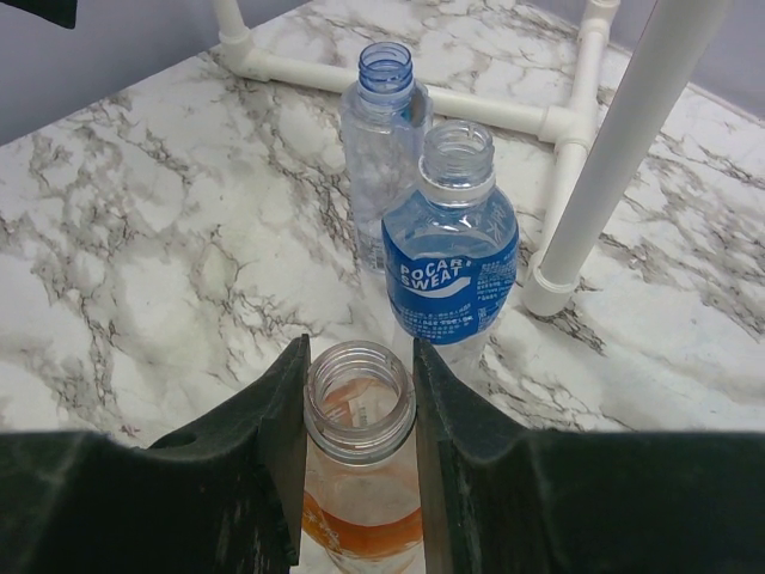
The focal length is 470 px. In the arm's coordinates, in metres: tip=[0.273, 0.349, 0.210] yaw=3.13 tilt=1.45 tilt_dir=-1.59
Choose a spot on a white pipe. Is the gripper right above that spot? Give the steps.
White pipe: pixel (681, 29)
Going straight down, the gripper lands at: (381, 478)
Gap right in the picture: about 0.119 m
Gap up in the picture: about 0.110 m
Picture right, in the arm's axes = (cos(yaw), sin(yaw)) = (cos(3.13), sin(3.13)) = (-1.000, 0.012)
Picture up, in the arm's axes = (-sin(yaw), cos(yaw)) = (-0.012, -1.000)
Move = gap right * picture right + gap up * picture up = 0.119 * (-1.000, 0.012) + 0.110 * (-0.012, -1.000) = (-0.120, -0.109) m
New position = tip + move = (0.273, 0.349) + (-0.120, -0.109) = (0.153, 0.240) m
Distance to move = sqrt((-0.120)^2 + (-0.109)^2) = 0.162 m
Lined up (within 0.02 m)? 0.162 >= 0.02, so no
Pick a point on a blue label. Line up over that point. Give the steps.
Blue label: pixel (447, 299)
Going straight down, the gripper lands at: (381, 478)
Gap right in the picture: about 0.034 m
Gap up in the picture: about 0.052 m
Picture right, in the arm's axes = (cos(yaw), sin(yaw)) = (cos(3.13), sin(3.13)) = (-1.000, 0.012)
Picture up, in the arm's axes = (-sin(yaw), cos(yaw)) = (-0.012, -1.000)
Move = gap right * picture right + gap up * picture up = 0.034 * (-1.000, 0.012) + 0.052 * (-0.012, -1.000) = (-0.035, -0.052) m
New position = tip + move = (0.273, 0.349) + (-0.035, -0.052) = (0.238, 0.297) m
Distance to move = sqrt((-0.035)^2 + (-0.052)^2) = 0.063 m
Lined up to begin with (within 0.02 m)? 0.063 >= 0.02, so no
